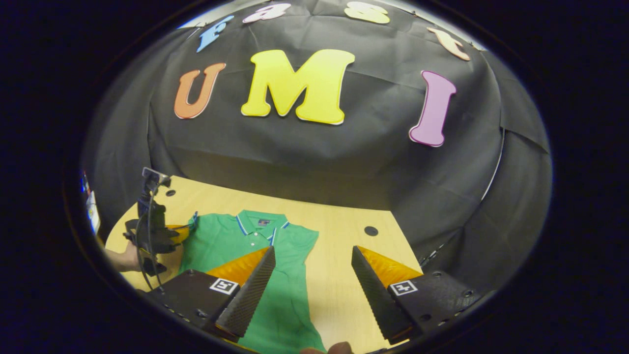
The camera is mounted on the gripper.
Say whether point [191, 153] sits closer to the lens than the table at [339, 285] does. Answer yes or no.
no
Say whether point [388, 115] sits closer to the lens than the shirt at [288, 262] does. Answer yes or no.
no
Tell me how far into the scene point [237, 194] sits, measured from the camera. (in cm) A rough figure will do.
roughly 59 centimetres
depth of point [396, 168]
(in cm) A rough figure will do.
roughly 49 centimetres
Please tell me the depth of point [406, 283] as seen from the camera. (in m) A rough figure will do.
roughly 0.06 metres
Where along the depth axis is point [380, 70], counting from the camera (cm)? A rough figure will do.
roughly 34 centimetres
